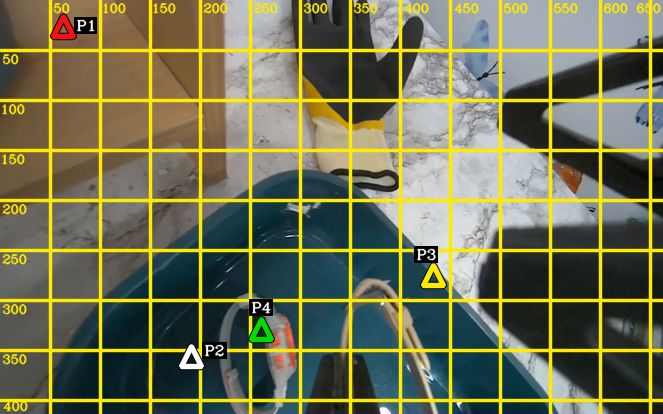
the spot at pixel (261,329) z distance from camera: 171 mm
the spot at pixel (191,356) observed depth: 151 mm
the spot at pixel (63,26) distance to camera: 129 mm
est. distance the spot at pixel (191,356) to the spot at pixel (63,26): 166 mm
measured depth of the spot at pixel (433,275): 158 mm
